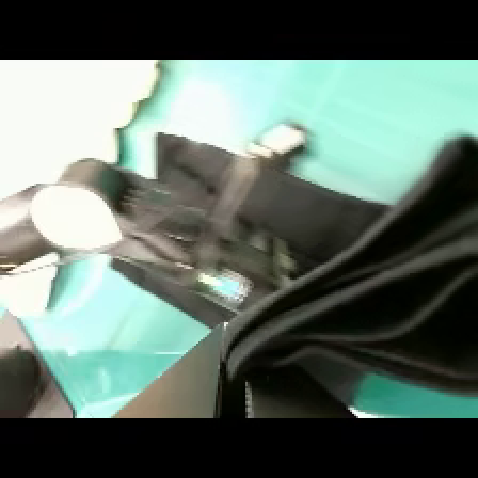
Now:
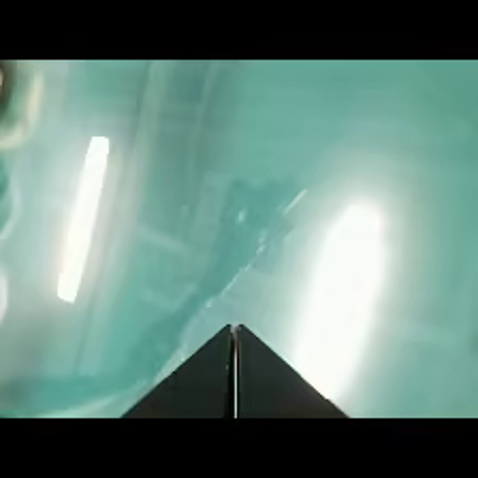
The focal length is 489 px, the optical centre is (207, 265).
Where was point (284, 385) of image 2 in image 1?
on the gripper
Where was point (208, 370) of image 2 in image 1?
on the gripper
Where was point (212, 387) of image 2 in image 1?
on the gripper
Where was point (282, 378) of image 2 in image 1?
on the gripper
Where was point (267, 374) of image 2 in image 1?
on the gripper
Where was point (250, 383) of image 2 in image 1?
on the gripper
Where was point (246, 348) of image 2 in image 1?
on the gripper
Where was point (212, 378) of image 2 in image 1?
on the gripper
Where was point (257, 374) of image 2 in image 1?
on the gripper
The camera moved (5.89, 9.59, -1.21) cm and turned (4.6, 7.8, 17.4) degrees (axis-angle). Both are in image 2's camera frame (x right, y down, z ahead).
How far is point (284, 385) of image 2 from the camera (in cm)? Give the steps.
In image 1: it moves with the camera, so can't triangulate
Estimated depth ≈ 11.8 cm
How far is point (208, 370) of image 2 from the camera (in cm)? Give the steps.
In image 1: it moves with the camera, so can't triangulate
Estimated depth ≈ 12.8 cm
